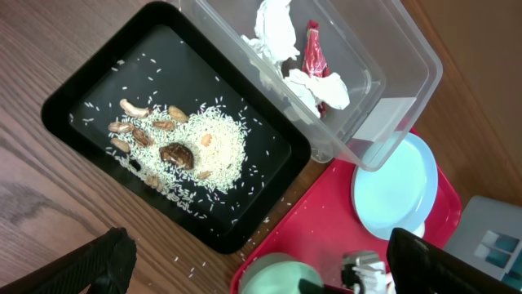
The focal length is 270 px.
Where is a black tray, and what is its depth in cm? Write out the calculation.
Position in the image: (198, 77)
Edge pixels: (96, 53), (262, 219)
Span in the image = √((262 − 96)² + (219 − 53)²) = 235 px
True span ≈ 27.2 cm
Depth = focal length × true span ÷ span in the image = 270 × 27.2 ÷ 235 = 31.3 cm
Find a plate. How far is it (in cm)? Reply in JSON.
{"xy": [394, 194], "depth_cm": 46.4}
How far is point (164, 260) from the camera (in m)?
0.343
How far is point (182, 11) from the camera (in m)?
0.301
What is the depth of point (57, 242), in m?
0.303
